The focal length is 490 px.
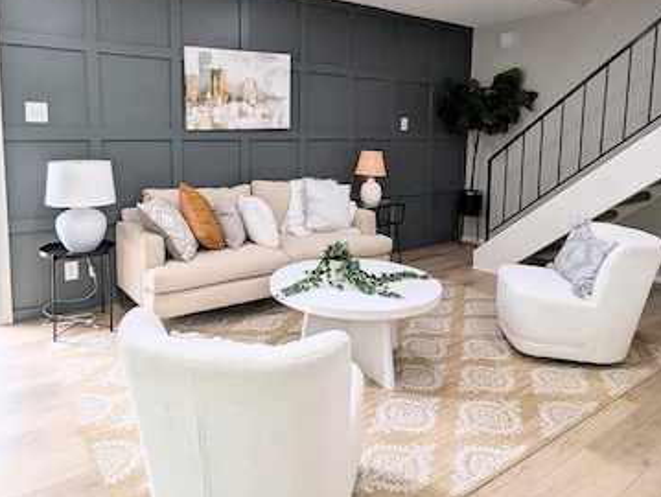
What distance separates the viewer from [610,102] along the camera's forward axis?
4911 mm

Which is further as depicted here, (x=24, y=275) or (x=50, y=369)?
(x=24, y=275)

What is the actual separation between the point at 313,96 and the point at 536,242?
240 cm

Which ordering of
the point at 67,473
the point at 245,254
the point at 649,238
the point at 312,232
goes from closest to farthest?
the point at 67,473, the point at 649,238, the point at 245,254, the point at 312,232

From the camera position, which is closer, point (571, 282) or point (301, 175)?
point (571, 282)

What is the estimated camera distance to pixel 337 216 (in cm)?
421

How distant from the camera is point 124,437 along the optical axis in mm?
2165

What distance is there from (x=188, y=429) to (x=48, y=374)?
1.77m

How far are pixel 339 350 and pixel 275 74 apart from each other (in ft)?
11.2

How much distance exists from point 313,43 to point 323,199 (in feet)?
4.98

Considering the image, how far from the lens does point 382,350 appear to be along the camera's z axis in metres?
2.66

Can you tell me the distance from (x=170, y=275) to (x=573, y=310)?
2.33 metres

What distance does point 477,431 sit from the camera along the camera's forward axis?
2.36m

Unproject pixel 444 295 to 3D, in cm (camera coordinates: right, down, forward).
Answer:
(90, 35, 416)

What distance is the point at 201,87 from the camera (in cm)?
376

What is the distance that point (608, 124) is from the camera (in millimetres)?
4972

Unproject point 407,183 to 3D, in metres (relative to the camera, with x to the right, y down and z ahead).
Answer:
(0.84, -0.77, 5.54)

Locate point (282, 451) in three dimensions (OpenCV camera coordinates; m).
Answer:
(-0.13, 0.51, 1.33)

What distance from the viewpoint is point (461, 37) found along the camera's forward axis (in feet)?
18.6

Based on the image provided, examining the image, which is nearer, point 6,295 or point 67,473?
point 67,473

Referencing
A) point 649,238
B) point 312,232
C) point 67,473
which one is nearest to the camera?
point 67,473

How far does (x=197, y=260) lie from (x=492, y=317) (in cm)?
212

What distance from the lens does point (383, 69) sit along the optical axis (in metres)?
5.01
